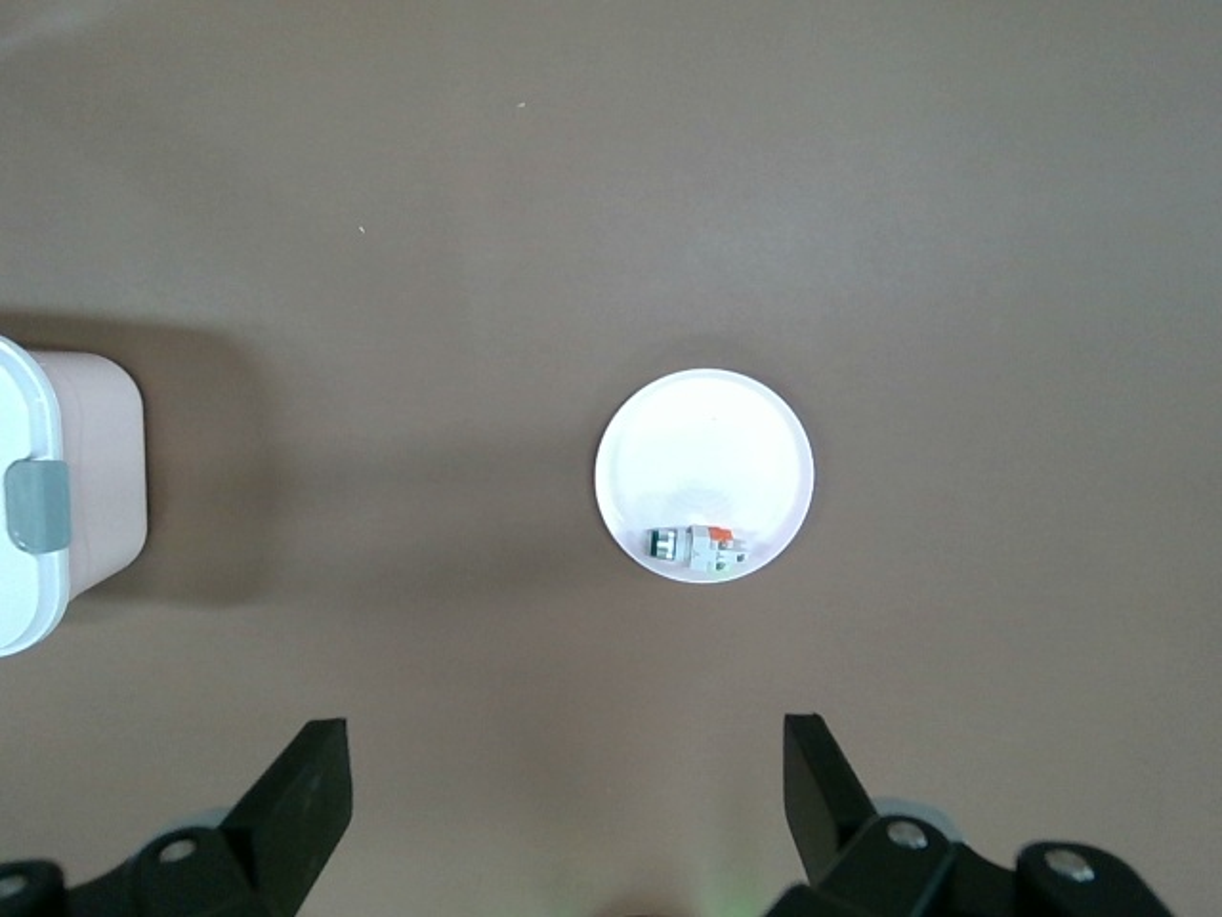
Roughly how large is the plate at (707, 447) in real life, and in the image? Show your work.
Actual size ≈ 18.5 cm
Opposite edges: (596, 475), (814, 475)
Size in pixels = 814 - 596 = 218 px
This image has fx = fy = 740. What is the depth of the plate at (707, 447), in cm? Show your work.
Depth = focal length * actual size / size in pixels = 740 * 18.5 / 218 = 62.8 cm
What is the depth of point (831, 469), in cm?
63.7
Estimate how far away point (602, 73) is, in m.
0.59
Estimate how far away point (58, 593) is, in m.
0.53
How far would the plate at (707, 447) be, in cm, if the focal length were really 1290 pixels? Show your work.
Depth = focal length * actual size / size in pixels = 1290 * 18.5 / 218 = 109.5 cm
